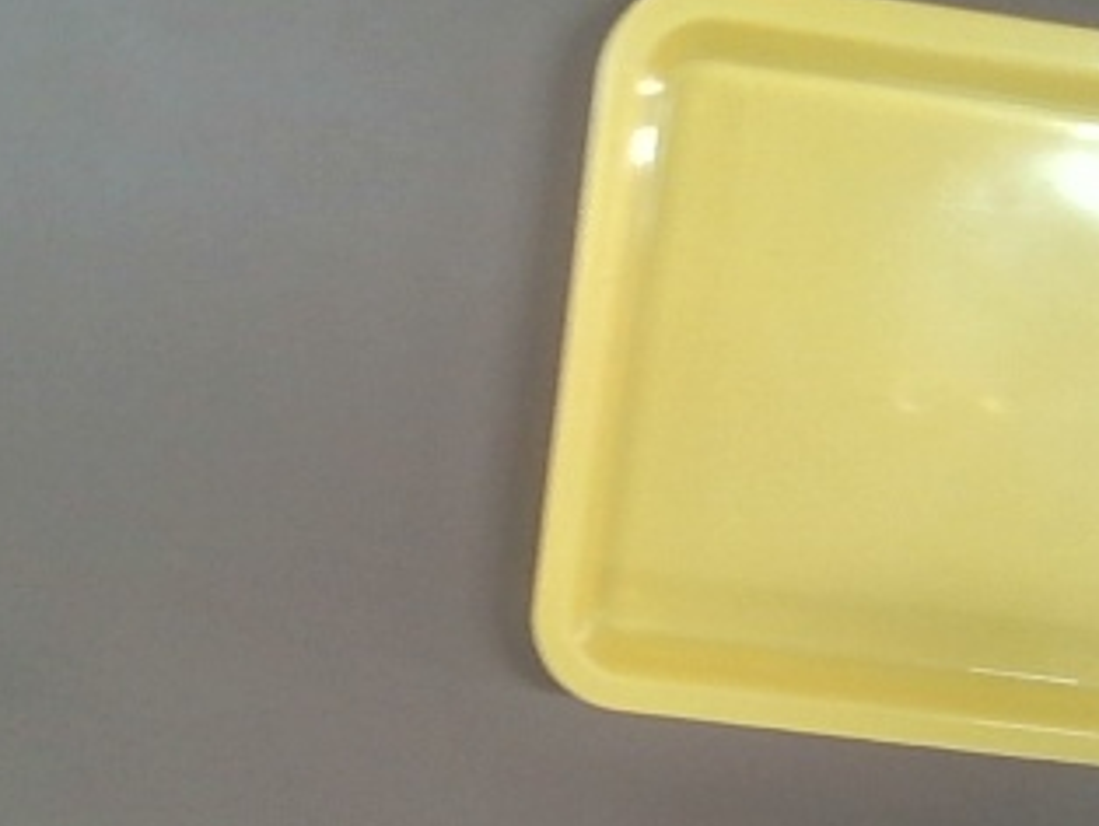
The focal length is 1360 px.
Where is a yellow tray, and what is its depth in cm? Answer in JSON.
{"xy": [1027, 64], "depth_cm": 46.9}
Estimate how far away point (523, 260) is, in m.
0.505
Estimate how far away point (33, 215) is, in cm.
49.7
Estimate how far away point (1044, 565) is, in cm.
53.9
